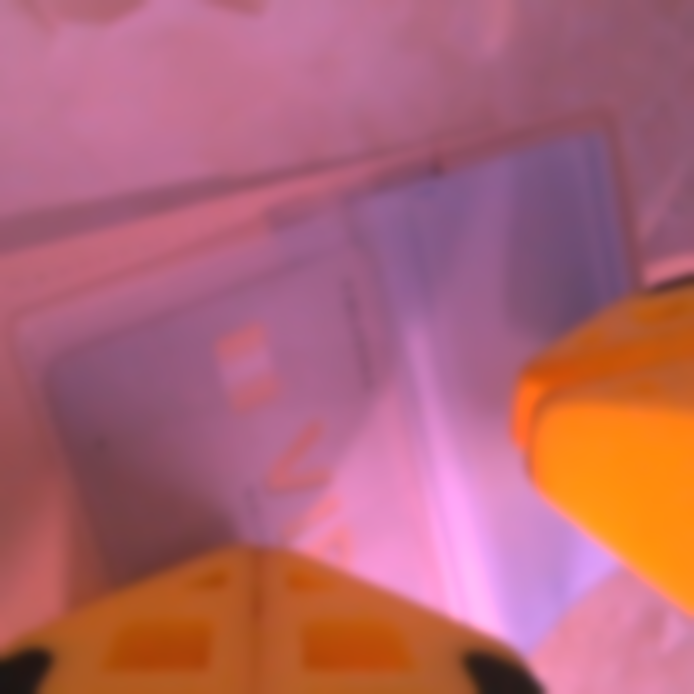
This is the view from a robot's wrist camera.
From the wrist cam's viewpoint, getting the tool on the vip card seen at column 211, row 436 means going up.
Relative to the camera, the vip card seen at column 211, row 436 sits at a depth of 0.10 meters.
